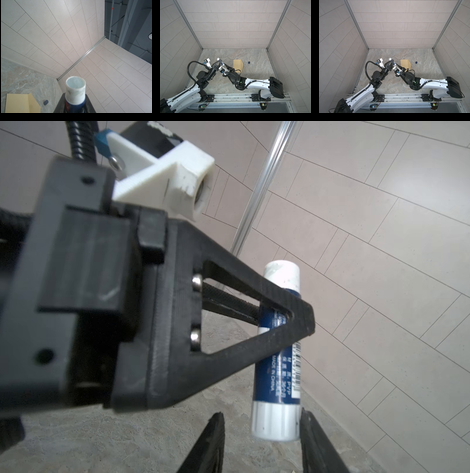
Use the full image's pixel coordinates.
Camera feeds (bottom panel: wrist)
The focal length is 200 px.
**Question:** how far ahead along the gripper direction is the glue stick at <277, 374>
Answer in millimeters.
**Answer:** 12 millimeters.

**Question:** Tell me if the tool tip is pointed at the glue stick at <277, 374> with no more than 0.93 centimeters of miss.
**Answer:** No.

